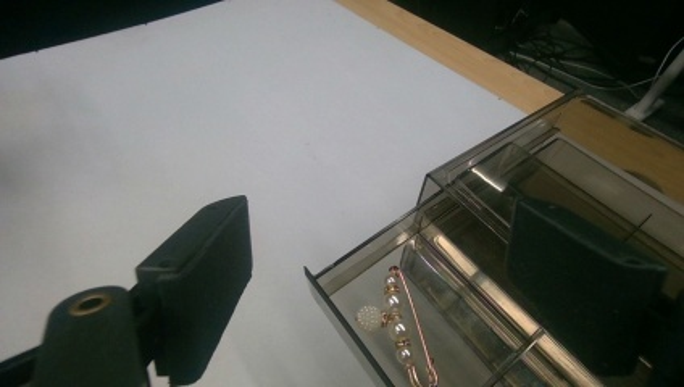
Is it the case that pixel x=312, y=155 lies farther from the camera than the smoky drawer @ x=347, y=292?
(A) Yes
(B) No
(A)
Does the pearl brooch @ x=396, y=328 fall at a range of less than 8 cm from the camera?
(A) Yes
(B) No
(B)
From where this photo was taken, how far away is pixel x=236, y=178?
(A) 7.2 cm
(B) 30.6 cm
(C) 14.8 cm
(B)
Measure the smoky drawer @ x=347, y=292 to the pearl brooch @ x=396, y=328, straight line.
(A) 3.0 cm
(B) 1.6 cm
(A)
